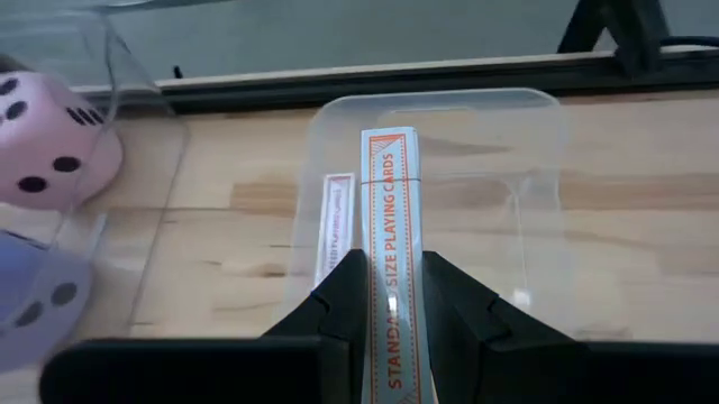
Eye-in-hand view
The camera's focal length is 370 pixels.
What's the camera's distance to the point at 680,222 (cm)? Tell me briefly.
The depth at the point at 680,222 is 23.3 cm.
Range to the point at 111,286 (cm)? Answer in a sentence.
The camera's distance to the point at 111,286 comes out to 27.9 cm.
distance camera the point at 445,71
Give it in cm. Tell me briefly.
The depth of the point at 445,71 is 29.9 cm.
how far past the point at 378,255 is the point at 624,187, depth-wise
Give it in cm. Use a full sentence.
Taking the point at 378,255 as the reference, the point at 624,187 is farther away by 14.5 cm.
